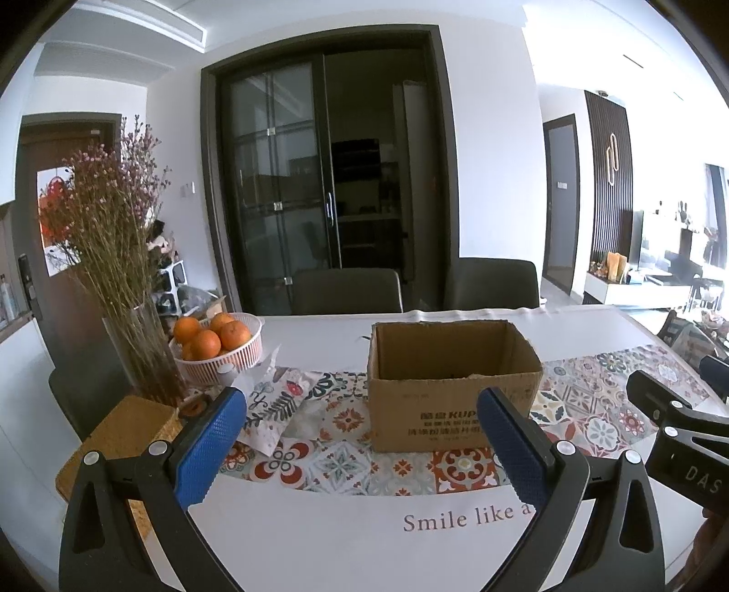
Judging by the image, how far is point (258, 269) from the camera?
6.074ft

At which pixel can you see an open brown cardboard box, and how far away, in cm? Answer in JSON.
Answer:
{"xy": [449, 387], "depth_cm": 31.9}

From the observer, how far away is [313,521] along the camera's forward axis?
0.936 ft

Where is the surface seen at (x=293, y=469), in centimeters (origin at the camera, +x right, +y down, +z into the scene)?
(-10.4, 24.3, 36.7)

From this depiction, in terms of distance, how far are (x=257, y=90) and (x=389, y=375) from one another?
6.241 feet

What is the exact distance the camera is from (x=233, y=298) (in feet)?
6.048

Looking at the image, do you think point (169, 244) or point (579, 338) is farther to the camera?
point (169, 244)

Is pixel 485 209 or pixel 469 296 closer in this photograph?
pixel 469 296

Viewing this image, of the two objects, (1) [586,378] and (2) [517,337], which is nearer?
(2) [517,337]

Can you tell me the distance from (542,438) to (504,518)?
0.320 meters

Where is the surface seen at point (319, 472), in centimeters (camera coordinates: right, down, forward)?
(-6.2, 24.1, 36.1)

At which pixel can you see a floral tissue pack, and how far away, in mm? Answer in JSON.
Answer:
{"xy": [274, 401], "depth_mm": 437}

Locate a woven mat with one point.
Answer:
[123,433]

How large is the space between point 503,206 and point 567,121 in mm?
2198

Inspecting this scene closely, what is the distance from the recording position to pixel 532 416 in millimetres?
406

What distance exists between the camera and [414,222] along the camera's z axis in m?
1.740

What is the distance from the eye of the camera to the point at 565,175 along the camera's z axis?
2.669 metres

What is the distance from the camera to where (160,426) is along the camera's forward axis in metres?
0.317

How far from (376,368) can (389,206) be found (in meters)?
1.594

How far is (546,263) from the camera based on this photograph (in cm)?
333.5
